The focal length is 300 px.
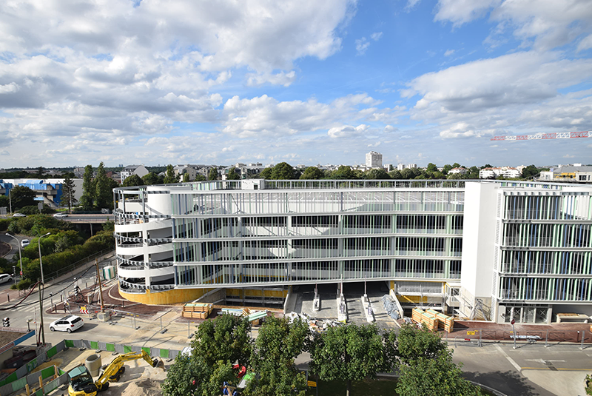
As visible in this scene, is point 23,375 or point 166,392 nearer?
point 166,392

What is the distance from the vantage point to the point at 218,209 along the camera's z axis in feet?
143

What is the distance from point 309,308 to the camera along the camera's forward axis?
43719mm

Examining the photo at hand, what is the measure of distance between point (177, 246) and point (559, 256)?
163 feet

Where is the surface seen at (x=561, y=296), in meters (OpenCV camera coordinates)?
(33.71, 12.50, 38.66)

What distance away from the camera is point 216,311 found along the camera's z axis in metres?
43.0

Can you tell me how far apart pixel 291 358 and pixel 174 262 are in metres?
25.1

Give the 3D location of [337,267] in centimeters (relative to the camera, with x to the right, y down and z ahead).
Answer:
(629, 1047, 4578)

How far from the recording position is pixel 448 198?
4472 centimetres

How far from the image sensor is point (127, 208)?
46.4m

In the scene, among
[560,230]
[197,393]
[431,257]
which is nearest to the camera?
[197,393]

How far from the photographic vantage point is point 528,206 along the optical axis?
122ft

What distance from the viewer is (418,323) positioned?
3978 cm

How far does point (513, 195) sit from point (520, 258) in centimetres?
821

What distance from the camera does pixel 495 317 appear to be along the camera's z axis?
130ft

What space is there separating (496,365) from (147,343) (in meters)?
37.2

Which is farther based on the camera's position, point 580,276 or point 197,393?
point 580,276

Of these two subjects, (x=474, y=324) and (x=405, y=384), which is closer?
(x=405, y=384)

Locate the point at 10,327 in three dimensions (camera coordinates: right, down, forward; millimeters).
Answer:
(-35336, 16041, 37688)

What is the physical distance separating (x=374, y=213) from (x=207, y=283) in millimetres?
26258

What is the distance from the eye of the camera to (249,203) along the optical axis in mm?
43594

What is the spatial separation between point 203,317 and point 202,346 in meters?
16.1

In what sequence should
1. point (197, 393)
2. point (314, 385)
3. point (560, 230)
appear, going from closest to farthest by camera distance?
1. point (197, 393)
2. point (314, 385)
3. point (560, 230)
